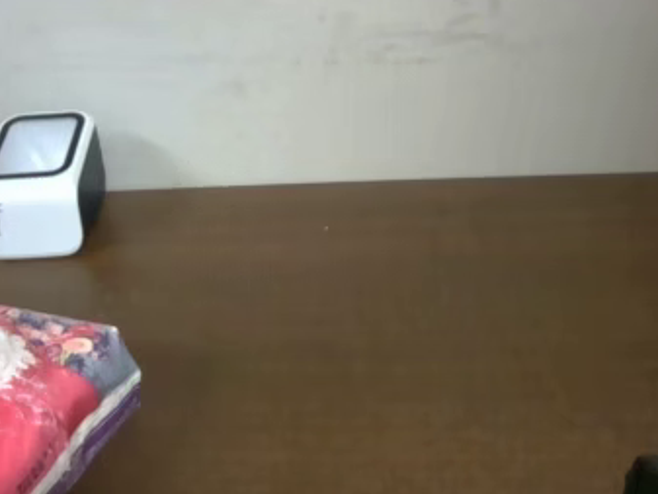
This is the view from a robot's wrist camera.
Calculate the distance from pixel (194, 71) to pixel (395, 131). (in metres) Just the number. 0.197
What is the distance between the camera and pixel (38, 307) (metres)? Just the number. 0.446
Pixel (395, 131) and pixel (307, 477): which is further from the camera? pixel (395, 131)
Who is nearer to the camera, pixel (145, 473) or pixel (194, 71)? pixel (145, 473)
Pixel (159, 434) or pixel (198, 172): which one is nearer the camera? pixel (159, 434)
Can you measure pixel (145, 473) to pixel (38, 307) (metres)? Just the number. 0.193
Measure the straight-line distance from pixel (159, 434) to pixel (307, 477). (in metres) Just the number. 0.086
